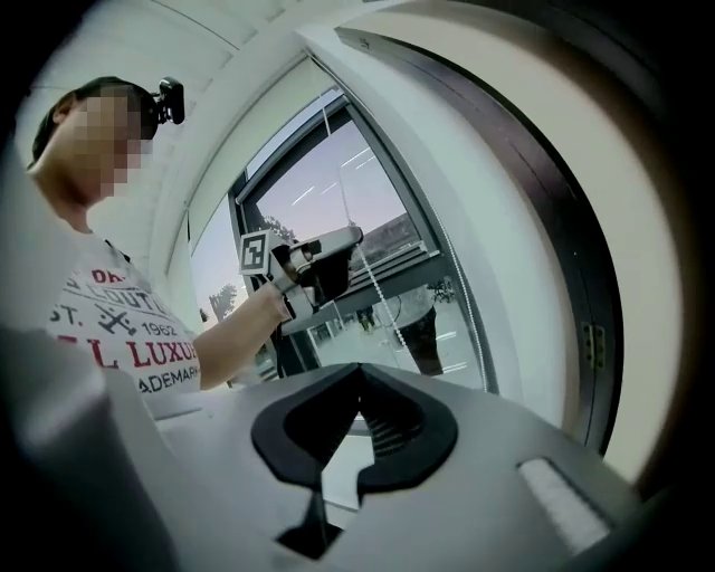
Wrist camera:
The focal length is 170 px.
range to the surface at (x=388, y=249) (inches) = 22.9
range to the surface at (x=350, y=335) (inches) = 30.2
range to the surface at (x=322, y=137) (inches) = 24.4
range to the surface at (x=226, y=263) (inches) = 34.5
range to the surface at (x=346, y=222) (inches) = 24.8
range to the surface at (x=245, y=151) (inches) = 28.8
